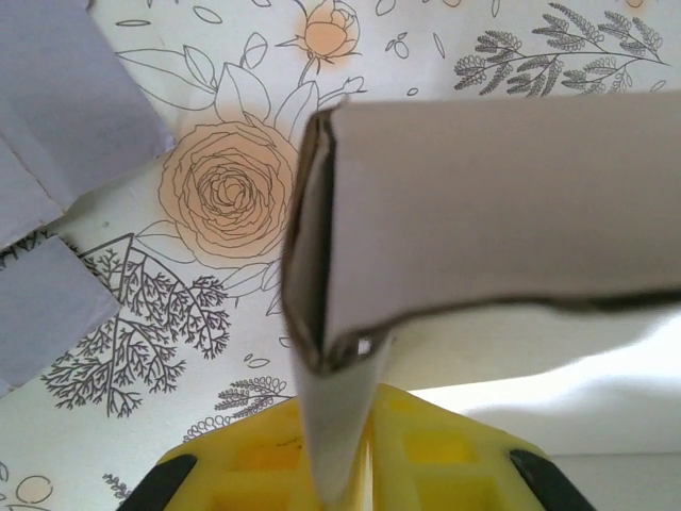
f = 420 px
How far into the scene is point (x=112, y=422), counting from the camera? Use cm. 10.8 cm.
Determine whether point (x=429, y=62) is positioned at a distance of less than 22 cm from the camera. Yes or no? Yes.
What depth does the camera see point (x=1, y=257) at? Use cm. 9.1 cm.
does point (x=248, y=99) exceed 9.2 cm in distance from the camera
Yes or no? Yes.
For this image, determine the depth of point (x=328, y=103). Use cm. 12.5 cm.
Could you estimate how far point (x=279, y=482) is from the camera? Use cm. 6.1 cm.
